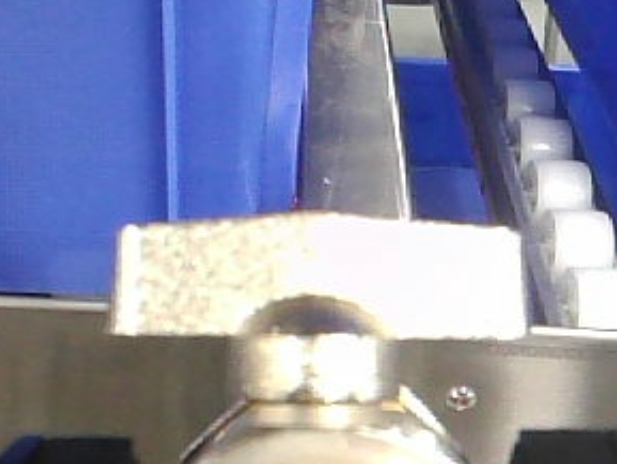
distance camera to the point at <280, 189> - 309 millimeters.
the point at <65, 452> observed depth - 106 millimeters.
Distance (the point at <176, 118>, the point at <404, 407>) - 171 millimeters.
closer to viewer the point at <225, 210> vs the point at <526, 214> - The point at <225, 210>.
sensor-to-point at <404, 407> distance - 106 millimeters.
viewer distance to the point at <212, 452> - 100 millimeters.
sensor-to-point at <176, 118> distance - 265 millimeters.
